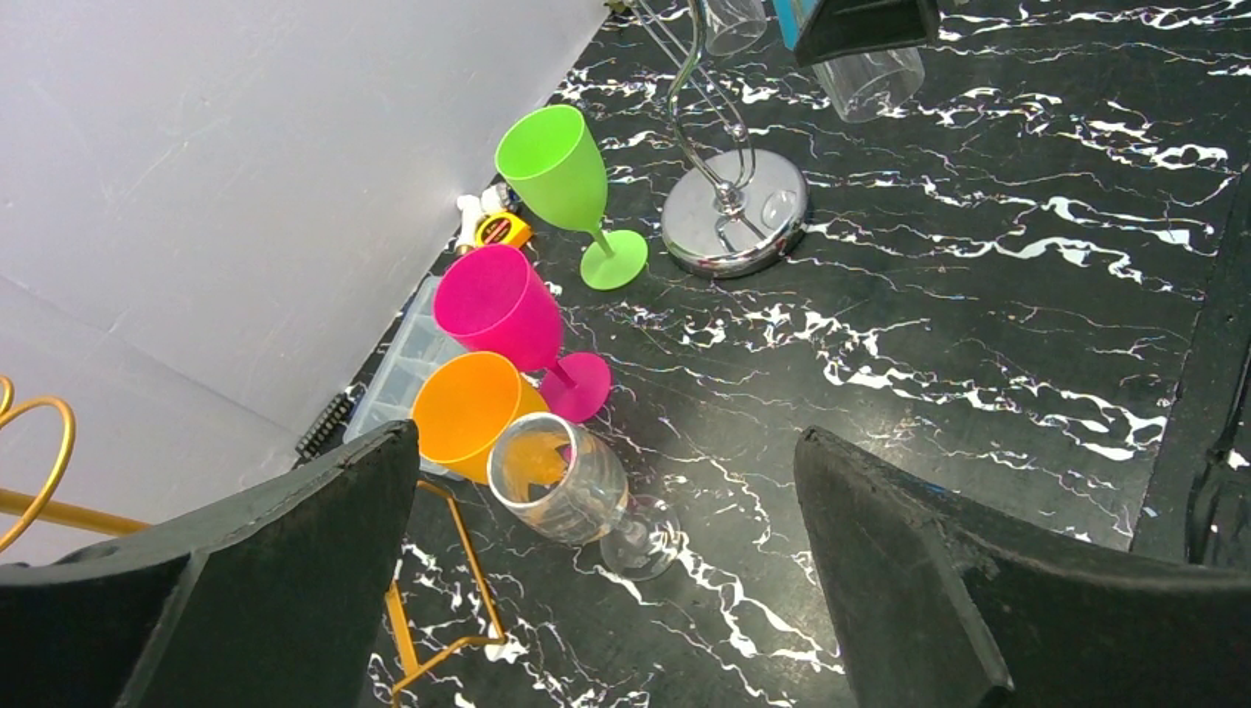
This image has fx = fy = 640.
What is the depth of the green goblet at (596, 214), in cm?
61.3
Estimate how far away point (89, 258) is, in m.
0.516
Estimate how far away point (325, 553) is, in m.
0.102
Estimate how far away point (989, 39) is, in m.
0.612
